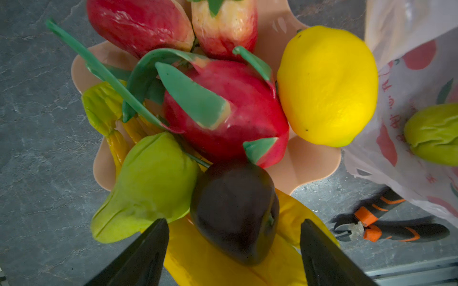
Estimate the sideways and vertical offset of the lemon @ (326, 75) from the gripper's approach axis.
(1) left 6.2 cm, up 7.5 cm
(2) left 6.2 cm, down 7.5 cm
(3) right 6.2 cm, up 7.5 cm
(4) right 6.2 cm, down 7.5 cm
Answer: 3
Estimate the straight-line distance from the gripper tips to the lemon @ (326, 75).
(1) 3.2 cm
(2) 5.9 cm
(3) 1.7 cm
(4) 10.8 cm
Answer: 4
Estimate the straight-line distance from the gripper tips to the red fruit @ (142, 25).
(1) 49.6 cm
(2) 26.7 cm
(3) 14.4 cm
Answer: 3
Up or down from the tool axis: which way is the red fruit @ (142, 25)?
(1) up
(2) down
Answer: 1
